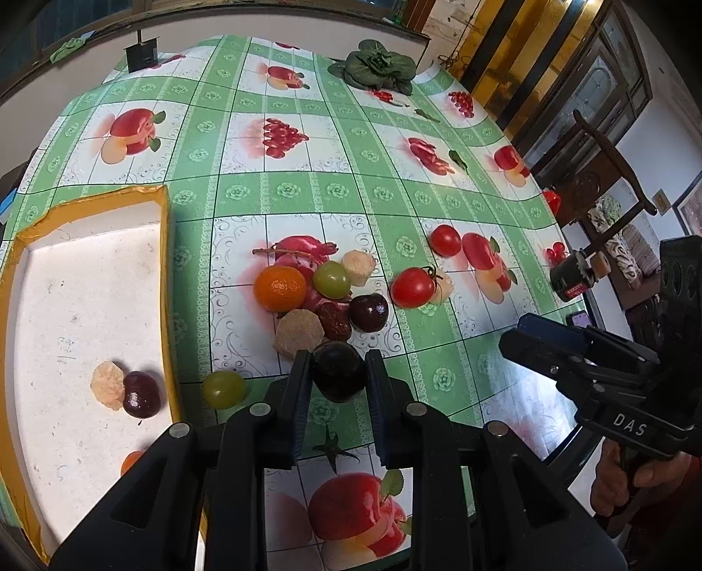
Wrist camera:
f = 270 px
[request] Given the point at (461, 347) and the point at (186, 490), return the one closer to the camera. Answer in a sentence.
[reply] The point at (186, 490) is closer to the camera.
[request] How much distance separates the camera from the point at (316, 366), in m? Answer in a sentence.
[reply] I'd estimate 0.110 meters.
[request] How far away does the point at (528, 399) sit from the point where this was shot, in m? Tell me briefly.
[reply] Depth: 0.205 meters.
[request] Which is further off, the point at (184, 195) or the point at (284, 66)? Tell me briefly.
[reply] Probably the point at (284, 66).
[request] How far is the point at (447, 303) from me, looking through this camera, in m? Answer in a sentence.
[reply] I'd estimate 0.231 meters.
